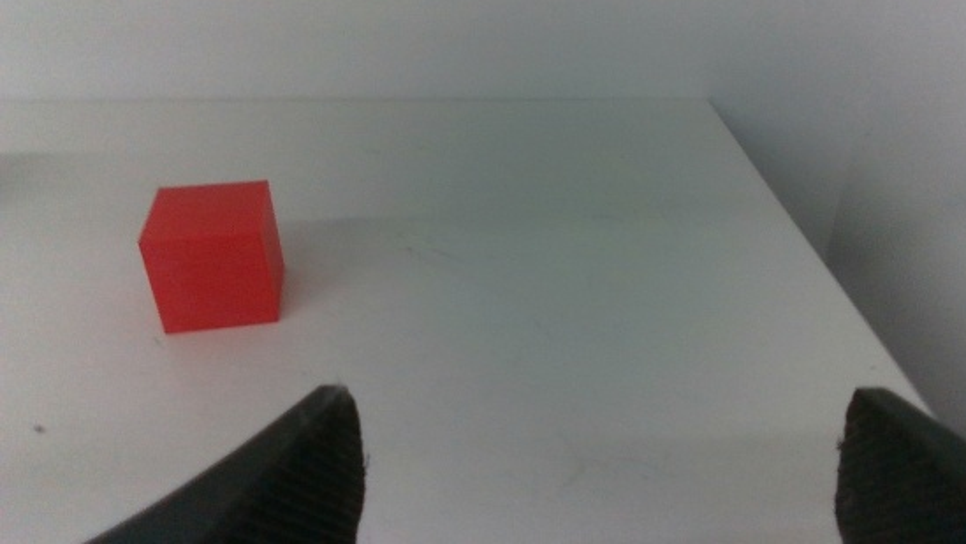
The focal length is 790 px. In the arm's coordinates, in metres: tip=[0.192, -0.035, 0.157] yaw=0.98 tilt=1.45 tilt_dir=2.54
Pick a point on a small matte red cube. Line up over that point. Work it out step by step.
Small matte red cube: pixel (208, 243)
Where the gripper would land: below the picture
Offset right in the picture ≈ -0.159 m
Offset up in the picture ≈ 0.216 m
Picture right, in the arm's axes = (cos(yaw), sin(yaw)) = (cos(0.98), sin(0.98)) = (0.557, 0.830)
Picture up, in the arm's axes = (-sin(yaw), cos(yaw)) = (-0.830, 0.557)
Move = offset right × picture right + offset up × picture up = -0.159 × (0.557, 0.830) + 0.216 × (-0.830, 0.557) = (-0.268, -0.012) m
New position = tip + move = (0.192, -0.035) + (-0.268, -0.012) = (-0.076, -0.047) m
Distance to move = √((-0.268)² + (-0.012)²) = 0.268 m
Lined up to begin with (within 0.02 m)? 0.268 ≥ 0.02, so no
